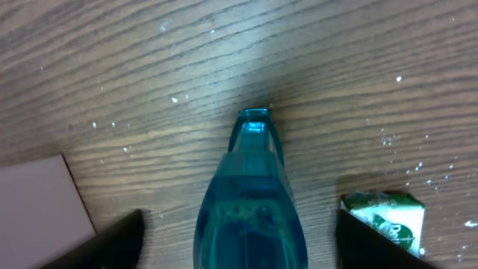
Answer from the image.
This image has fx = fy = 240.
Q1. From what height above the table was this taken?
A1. 19.3 cm

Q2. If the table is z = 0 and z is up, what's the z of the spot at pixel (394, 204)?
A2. 2.2 cm

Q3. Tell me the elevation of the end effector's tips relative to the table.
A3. 11.1 cm

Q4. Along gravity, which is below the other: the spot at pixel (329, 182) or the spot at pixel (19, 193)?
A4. the spot at pixel (329, 182)

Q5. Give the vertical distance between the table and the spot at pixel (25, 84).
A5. 0.0 cm

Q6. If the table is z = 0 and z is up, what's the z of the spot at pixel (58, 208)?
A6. 2.4 cm

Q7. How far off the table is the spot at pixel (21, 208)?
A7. 4.2 cm

